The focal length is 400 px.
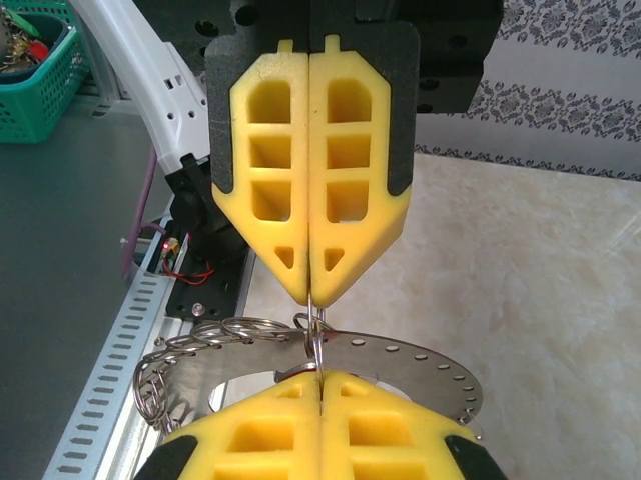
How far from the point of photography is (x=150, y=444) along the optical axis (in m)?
0.339

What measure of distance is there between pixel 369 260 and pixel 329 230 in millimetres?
14

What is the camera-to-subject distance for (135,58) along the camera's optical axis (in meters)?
0.323

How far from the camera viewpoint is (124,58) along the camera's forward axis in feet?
1.061

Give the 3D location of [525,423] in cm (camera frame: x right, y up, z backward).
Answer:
(20.1, -17.7, -38.4)

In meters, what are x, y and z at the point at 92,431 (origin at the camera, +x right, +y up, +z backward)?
(-0.200, -0.164, -0.341)

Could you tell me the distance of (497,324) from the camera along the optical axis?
0.454 metres

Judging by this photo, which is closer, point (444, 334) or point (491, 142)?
point (444, 334)

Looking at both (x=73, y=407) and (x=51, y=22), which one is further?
(x=51, y=22)

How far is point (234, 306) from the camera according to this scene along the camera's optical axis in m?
0.427

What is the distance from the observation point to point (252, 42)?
0.098 m

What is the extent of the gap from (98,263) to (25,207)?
0.458 ft

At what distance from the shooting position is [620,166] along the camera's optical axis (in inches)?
28.69

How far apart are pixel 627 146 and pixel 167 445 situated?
0.880m

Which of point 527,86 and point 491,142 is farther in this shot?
point 491,142

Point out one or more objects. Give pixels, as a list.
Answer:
- flat grey keyring (426, 368)

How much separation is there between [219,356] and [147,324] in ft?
1.020

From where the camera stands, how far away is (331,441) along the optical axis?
63 millimetres
